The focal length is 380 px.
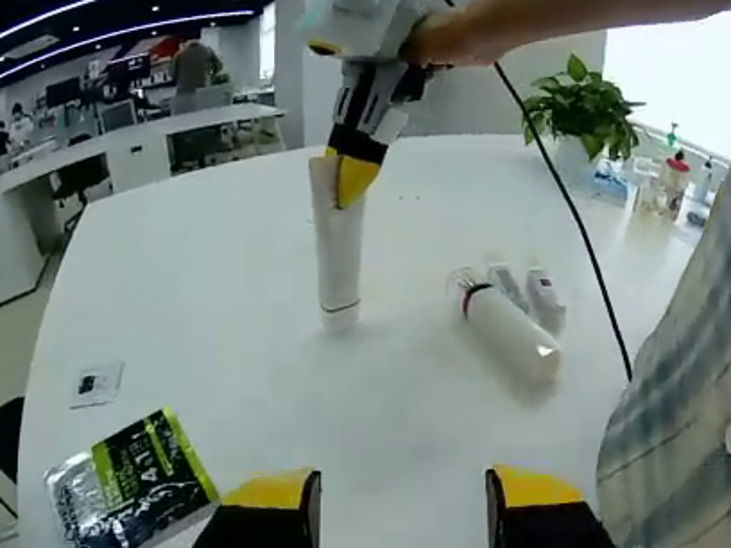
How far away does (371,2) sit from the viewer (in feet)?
0.689

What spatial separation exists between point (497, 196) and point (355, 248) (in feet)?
1.784

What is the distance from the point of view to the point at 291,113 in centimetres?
271.2

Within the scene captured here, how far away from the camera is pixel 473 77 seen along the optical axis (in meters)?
2.718

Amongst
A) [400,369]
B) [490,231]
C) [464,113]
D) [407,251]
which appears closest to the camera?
[400,369]

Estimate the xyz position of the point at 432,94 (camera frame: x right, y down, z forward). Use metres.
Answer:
(0.581, -1.652, 3.143)

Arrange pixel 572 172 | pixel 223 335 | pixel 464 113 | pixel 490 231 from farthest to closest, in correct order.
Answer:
pixel 464 113
pixel 572 172
pixel 490 231
pixel 223 335

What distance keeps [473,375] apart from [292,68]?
2.797 meters

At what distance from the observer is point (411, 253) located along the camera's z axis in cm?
54.6

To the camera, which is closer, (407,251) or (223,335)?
(223,335)

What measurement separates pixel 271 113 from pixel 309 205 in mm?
1886

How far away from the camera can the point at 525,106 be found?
1.047 meters

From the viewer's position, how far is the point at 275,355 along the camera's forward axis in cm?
36.7

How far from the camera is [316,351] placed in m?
0.371

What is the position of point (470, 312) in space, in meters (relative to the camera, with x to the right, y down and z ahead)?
(0.113, 0.041, 0.398)

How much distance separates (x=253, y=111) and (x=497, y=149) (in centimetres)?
185.5

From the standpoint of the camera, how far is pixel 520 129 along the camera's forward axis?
2.540m

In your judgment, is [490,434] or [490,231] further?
[490,231]

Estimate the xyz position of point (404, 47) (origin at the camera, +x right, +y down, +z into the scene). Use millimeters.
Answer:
(25, -170, 246)

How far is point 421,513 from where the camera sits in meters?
0.224

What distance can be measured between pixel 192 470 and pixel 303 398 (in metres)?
0.118

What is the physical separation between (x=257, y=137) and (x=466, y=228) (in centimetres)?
391.8
